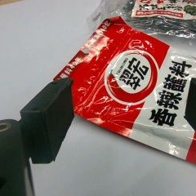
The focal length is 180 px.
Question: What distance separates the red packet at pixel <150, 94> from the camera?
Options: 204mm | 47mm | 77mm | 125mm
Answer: 204mm

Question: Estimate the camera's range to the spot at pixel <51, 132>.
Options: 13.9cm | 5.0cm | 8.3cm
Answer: 8.3cm

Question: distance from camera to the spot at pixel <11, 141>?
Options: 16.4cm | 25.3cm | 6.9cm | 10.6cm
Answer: 6.9cm

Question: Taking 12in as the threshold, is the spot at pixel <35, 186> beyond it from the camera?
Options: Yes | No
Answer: No

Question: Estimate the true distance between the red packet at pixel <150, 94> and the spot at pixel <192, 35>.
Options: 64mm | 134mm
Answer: 134mm

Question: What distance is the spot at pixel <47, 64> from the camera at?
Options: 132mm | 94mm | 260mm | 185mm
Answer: 260mm

